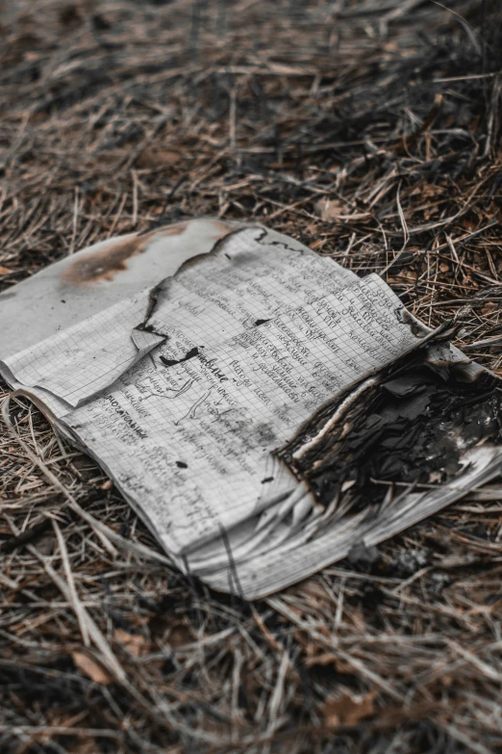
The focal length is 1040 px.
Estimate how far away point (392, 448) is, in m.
0.536
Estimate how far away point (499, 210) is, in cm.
68.9
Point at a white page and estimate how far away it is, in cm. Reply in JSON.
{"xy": [226, 401], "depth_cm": 57.0}
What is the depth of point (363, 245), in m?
0.689
